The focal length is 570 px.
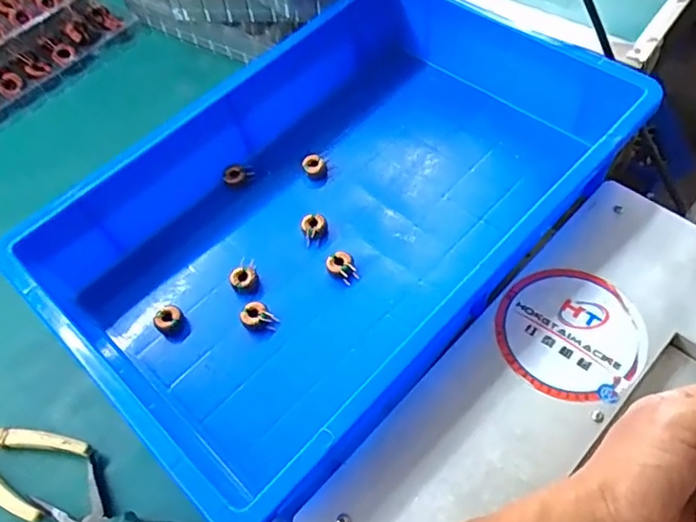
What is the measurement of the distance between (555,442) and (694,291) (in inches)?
5.97

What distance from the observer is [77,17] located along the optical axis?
68.2cm

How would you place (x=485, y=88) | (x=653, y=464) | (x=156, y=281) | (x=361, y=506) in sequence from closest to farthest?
(x=653, y=464) → (x=361, y=506) → (x=156, y=281) → (x=485, y=88)

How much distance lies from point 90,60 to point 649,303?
0.628 m

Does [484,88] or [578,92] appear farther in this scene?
[484,88]

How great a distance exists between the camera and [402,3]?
0.557m

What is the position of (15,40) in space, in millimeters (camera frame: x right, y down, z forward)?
(-365, -242, 649)

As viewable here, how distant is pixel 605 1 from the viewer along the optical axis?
2.093ft

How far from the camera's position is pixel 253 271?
470mm

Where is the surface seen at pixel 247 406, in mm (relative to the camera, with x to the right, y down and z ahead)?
(-73, 107, 418)

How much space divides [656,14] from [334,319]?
0.492 meters

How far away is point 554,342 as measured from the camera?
380mm

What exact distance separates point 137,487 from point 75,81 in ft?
1.593

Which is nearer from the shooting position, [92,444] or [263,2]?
[92,444]

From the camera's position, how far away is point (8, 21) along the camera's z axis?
650 mm

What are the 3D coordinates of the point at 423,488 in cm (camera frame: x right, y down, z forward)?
(4.6, 13.6, 33.8)

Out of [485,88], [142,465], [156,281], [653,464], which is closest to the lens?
[653,464]

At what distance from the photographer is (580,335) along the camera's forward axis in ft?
1.252

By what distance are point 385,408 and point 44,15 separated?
23.89 inches

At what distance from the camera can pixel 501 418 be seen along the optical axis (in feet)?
1.171

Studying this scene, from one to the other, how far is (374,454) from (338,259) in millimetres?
169

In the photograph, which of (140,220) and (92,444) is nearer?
(92,444)

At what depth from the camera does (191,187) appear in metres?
0.507
